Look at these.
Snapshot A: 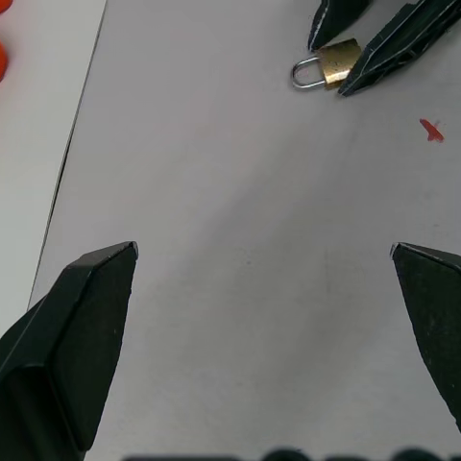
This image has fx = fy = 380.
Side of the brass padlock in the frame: right.
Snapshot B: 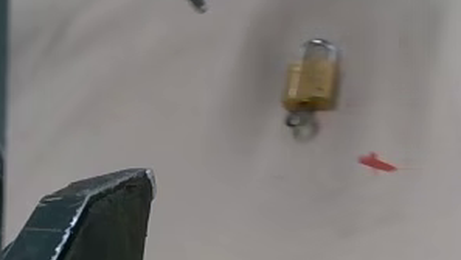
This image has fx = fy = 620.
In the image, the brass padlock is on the right.
